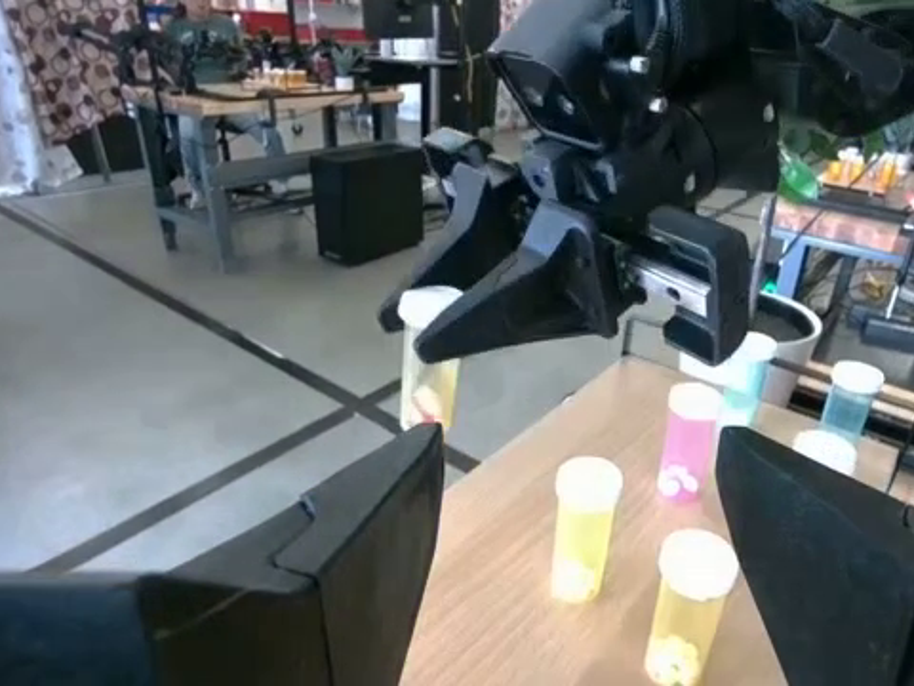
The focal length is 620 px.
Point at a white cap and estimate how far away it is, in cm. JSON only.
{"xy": [699, 568], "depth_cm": 21.3}
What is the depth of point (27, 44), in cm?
397.7
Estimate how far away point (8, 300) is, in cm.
274.8
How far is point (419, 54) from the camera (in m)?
4.402
